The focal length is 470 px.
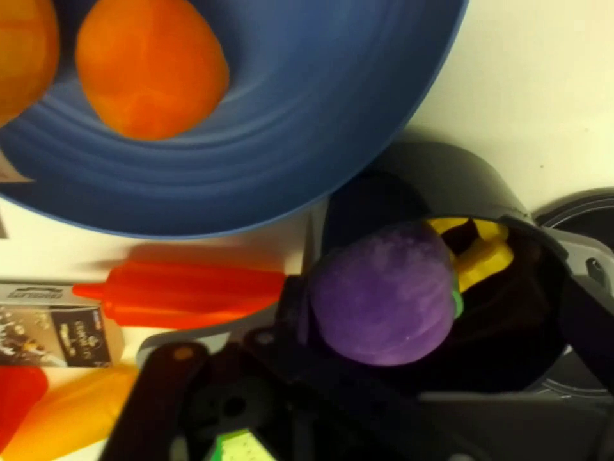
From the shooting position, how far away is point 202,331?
20.8 cm

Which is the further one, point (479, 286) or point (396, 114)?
point (479, 286)

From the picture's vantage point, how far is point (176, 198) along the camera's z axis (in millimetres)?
235

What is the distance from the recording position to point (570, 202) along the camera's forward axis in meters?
0.246

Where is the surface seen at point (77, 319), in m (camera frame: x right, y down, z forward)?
(-0.128, 0.050, 0.273)

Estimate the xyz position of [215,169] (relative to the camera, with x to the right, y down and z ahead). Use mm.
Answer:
(-44, -30, 235)

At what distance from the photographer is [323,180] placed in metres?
0.213

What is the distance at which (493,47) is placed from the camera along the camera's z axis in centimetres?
21.0

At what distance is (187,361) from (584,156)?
224 millimetres

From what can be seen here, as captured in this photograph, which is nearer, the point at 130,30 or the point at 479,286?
the point at 130,30

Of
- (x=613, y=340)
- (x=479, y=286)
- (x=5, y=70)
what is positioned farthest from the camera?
(x=479, y=286)

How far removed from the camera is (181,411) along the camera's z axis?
93mm

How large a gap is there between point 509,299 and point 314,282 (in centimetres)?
12.2

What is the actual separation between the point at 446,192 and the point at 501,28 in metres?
0.090

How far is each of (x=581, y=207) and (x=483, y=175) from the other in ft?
0.280

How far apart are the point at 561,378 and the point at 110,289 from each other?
0.855 ft

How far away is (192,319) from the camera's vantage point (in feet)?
0.837

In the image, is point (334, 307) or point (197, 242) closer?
point (334, 307)

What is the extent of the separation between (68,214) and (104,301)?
56 millimetres

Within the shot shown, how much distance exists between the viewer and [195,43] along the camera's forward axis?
0.184 meters

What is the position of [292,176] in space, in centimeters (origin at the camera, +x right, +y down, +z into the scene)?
(-0.7, -2.6, 22.3)

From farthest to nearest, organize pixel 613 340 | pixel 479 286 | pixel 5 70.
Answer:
1. pixel 479 286
2. pixel 5 70
3. pixel 613 340

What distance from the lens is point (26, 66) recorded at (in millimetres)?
173
